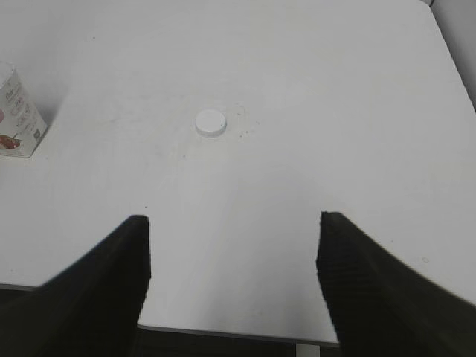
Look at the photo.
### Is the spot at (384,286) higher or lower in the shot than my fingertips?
lower

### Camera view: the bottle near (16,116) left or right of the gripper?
left

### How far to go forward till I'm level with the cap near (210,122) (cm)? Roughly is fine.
34

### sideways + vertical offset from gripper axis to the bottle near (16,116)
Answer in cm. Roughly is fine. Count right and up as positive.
[-23, -4]

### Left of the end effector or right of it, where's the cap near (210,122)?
left

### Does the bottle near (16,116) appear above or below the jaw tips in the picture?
above

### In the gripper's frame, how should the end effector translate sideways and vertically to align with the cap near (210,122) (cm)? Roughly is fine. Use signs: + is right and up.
[-3, -7]

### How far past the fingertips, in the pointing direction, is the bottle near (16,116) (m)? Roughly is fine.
0.28

